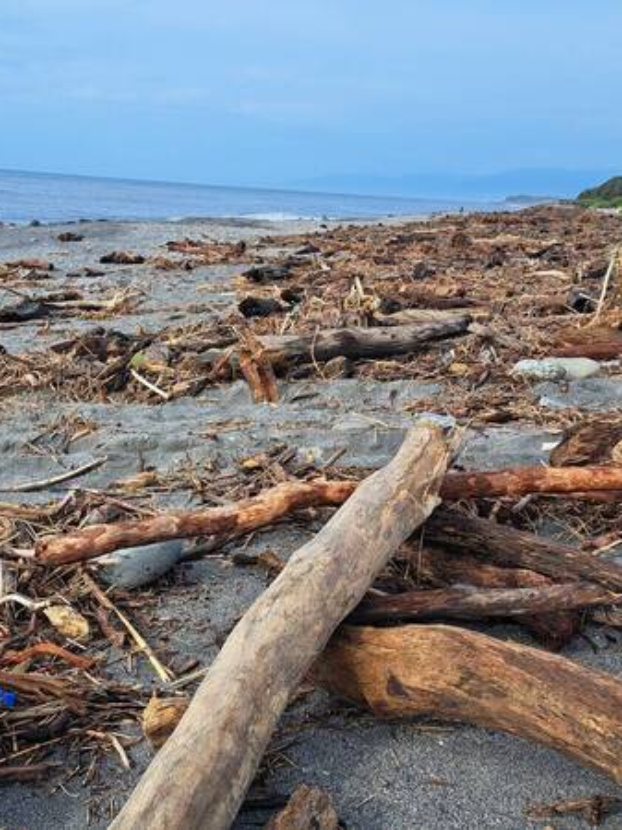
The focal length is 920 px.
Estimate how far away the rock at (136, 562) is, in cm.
291.4
